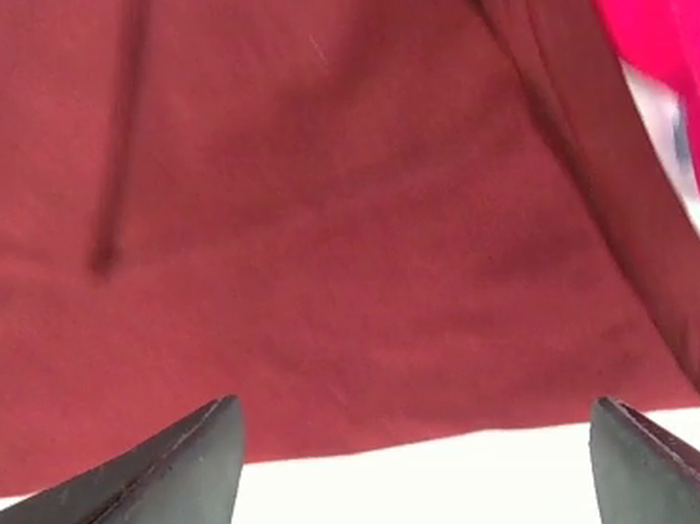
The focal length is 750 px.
How much lateral travel brings the tool tip in line with the maroon cloth seen at (167, 135)? (Unit: centimeters) Round it.
Answer:
Left by 7 cm
How far does the TCP still need to travel forward to reach the level of the maroon cloth seen at (167, 135)? (Unit: centimeters) Round it.
Answer:
10 cm
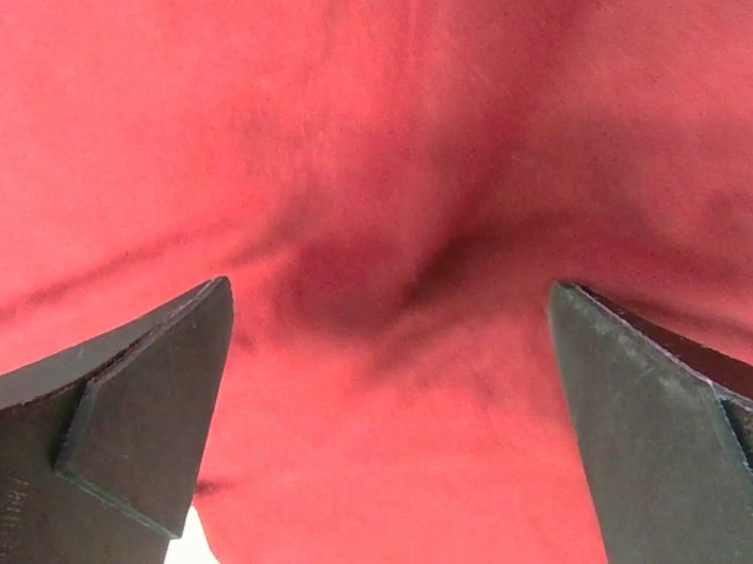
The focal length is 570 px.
How far does the TCP still need to travel forward to reach the level of the maroon cloth seen at (398, 99)? (Unit: centimeters) Round it.
Answer:
4 cm
